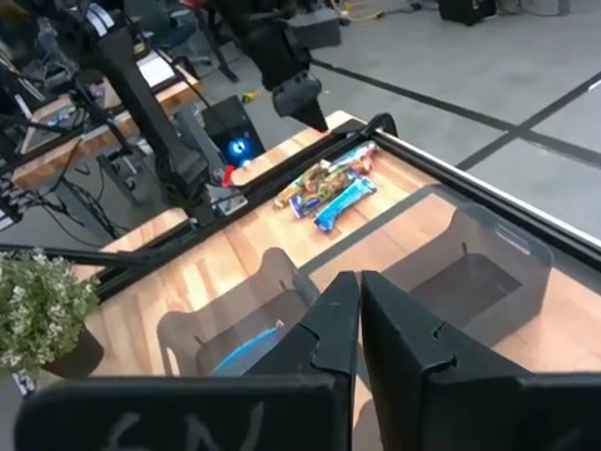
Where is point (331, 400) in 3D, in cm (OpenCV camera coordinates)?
(0.3, 1.5, 3.4)

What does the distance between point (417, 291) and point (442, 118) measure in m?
2.11

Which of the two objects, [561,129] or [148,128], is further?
[561,129]

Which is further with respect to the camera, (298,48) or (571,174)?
(571,174)

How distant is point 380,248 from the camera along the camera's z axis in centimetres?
61.3

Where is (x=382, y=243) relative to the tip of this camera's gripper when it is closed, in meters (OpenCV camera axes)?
(0.108, 0.010, 0.511)

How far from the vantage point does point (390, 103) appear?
2.76 meters

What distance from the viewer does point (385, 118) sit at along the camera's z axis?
833 millimetres

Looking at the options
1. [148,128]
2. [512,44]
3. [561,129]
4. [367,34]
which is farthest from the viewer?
[367,34]

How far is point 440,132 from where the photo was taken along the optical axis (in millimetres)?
2283

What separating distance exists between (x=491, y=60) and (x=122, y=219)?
256.7 cm

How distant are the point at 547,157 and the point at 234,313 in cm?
179.3

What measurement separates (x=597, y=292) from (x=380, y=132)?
50.0cm

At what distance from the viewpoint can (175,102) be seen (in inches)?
65.41

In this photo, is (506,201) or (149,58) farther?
(149,58)

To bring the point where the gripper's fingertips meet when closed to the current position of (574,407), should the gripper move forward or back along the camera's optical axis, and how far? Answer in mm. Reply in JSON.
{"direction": "back", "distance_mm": 74}

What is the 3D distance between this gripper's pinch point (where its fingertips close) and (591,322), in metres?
0.43

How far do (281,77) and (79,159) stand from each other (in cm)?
137.6

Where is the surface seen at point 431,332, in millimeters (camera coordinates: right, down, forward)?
(23, 19, 71)

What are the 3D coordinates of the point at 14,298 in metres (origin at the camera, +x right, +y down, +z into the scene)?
(-0.352, 0.090, 0.526)

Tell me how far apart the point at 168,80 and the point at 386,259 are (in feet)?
4.81

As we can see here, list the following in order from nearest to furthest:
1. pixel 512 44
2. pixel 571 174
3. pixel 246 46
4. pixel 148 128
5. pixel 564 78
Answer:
pixel 246 46
pixel 148 128
pixel 571 174
pixel 564 78
pixel 512 44

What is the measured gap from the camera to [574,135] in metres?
1.86

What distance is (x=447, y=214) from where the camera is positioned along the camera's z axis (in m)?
0.61

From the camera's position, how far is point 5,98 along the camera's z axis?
233.1 centimetres

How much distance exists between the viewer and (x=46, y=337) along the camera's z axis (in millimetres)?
538

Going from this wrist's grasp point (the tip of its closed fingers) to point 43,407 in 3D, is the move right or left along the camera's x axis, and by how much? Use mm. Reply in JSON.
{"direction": "left", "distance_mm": 39}
